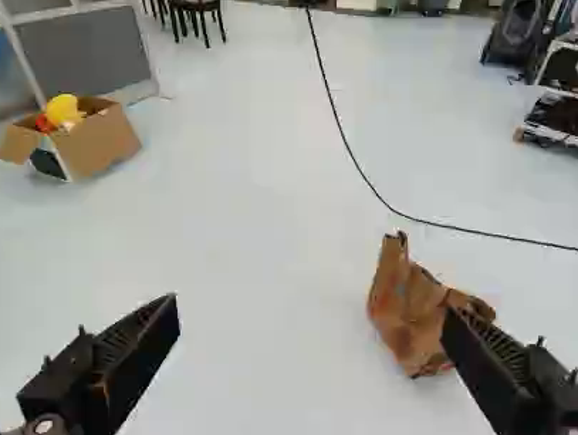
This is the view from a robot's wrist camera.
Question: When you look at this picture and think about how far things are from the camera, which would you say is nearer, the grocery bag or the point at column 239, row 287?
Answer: grocery bag

